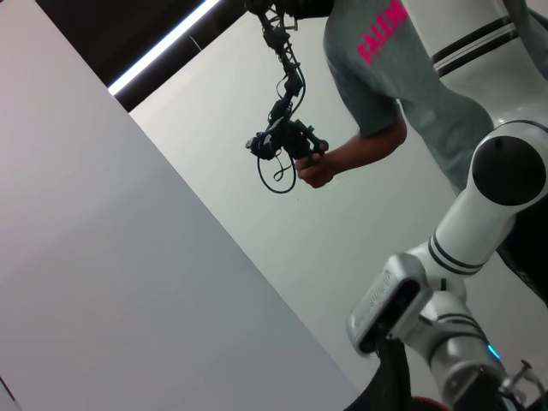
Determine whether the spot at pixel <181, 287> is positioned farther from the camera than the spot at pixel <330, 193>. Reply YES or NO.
NO
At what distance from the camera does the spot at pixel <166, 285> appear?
2.7 feet
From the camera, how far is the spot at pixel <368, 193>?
8.5 feet
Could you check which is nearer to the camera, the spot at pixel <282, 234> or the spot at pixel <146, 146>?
The spot at pixel <146, 146>
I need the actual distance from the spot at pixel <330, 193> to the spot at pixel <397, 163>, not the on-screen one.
1.2 feet
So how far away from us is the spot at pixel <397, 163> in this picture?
8.6 feet
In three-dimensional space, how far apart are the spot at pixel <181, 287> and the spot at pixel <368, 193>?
6.2 feet
